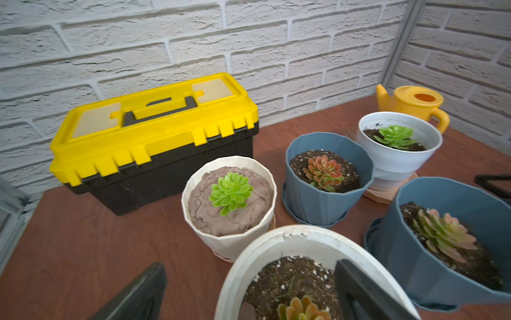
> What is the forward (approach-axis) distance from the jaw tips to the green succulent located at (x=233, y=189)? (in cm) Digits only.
16.2
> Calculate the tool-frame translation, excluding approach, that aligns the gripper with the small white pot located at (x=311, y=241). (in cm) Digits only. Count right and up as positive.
[6.8, -7.6]
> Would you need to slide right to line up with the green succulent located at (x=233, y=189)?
no
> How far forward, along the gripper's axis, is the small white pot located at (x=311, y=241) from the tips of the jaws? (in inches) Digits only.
3.2
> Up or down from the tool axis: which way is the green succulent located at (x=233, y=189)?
down
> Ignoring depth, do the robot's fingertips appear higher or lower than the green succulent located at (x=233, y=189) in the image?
lower
